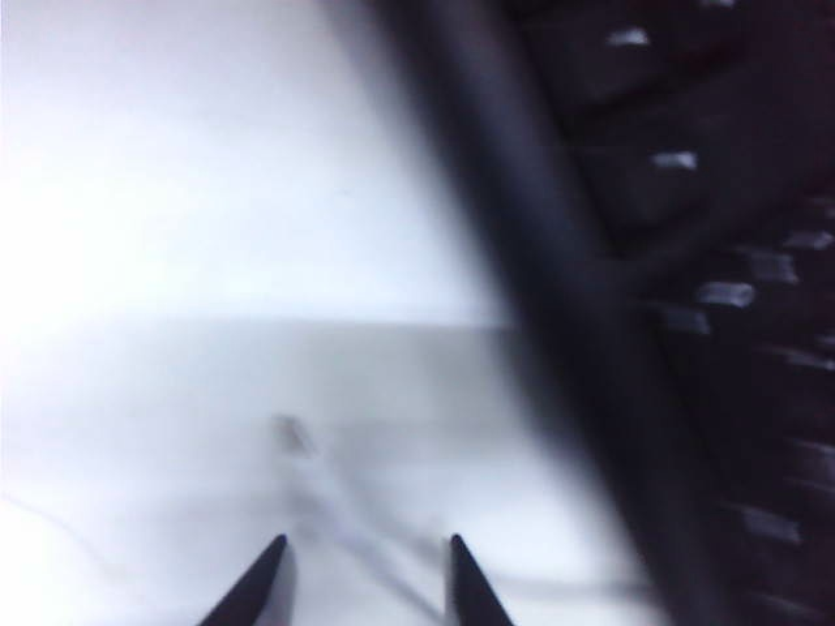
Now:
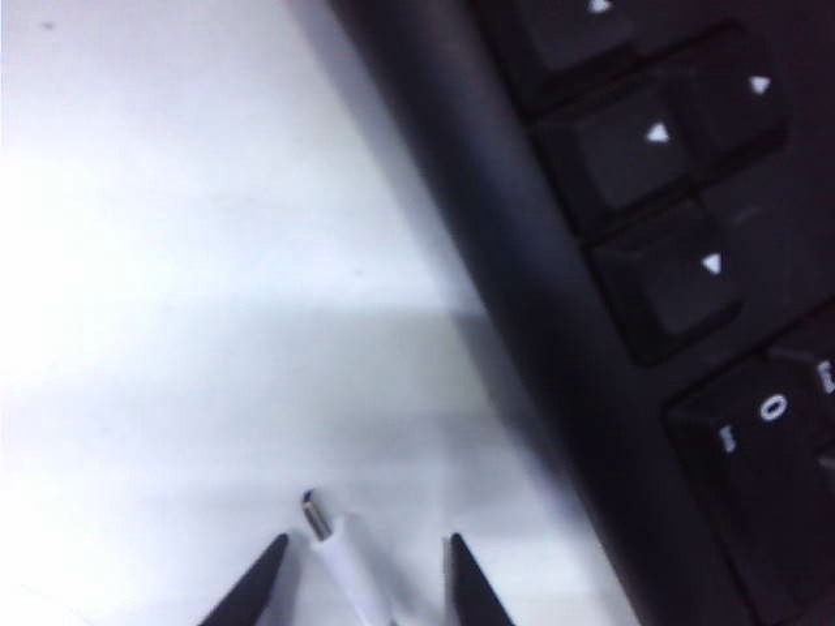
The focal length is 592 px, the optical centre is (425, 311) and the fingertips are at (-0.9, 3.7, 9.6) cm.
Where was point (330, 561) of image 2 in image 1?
[314, 477]
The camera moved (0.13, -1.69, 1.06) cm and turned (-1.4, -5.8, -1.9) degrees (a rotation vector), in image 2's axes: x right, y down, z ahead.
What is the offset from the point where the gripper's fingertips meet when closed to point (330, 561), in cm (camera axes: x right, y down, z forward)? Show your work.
Same point in image 1: (314, 477)
Lens distortion: small
Corrected for the turn = (314, 477) rotated by (1.4, 5.8, 1.9) degrees = (371, 457)
Parallax in y = 457 − 561 = -104 px
Pixels from centre = 457 − 311 = 146 px
Depth = (focal length × move down − pixels from centre × move ahead) ÷ parallax = (592 × (-1.69) − 146 × 1.06) ÷ (-104) = (-1000.48 − 154.76) ÷ (-104) = -1155.24 ÷ (-104) = 11.1 cm
Right of the camera = (x − centre x) × depth ÷ focal length = (330 − 425) × 11.1 ÷ 592 = -1.8 cm
Down from the camera = (y − centre y) × depth ÷ focal length = (561 − 311) × 11.1 ÷ 592 = 4.7 cm
Offset = (right, down, depth) − fingertips = (-1.8, 4.7, 11.1) − (-0.9, 3.7, 9.6) = (-0.9, 1.0, 1.5) cm
Would the fingertips close on that exact spot? maybe
